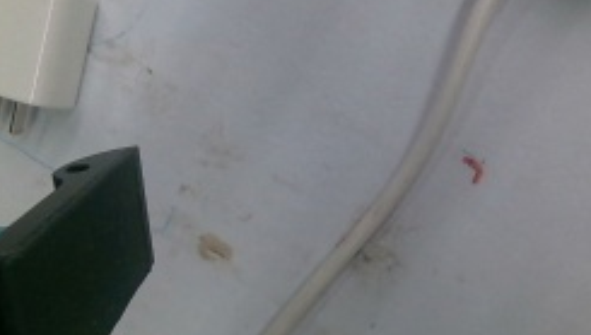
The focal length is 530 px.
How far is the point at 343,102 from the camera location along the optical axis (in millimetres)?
211

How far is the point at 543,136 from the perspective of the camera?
19.6 cm

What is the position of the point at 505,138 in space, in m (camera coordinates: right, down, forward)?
(0.082, -0.011, 0.199)

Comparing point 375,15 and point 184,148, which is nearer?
point 375,15

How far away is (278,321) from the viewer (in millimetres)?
222

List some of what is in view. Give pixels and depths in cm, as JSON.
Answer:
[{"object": "charger plug", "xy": [22, 44], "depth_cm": 21.1}]

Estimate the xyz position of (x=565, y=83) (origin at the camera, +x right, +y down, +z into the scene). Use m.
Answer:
(0.104, -0.032, 0.192)

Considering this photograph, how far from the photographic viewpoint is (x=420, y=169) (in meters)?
0.20

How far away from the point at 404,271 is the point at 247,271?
6.6 centimetres

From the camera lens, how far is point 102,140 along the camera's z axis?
0.768ft

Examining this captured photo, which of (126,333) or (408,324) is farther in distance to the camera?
(126,333)

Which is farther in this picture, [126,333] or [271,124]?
[126,333]

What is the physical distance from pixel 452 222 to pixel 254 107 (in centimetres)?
9.3

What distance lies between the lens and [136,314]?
0.24 m

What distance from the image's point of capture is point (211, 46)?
0.724ft

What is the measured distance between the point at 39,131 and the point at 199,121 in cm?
7.4

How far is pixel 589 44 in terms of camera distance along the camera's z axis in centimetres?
19.0

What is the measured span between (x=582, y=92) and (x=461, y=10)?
2.20 inches
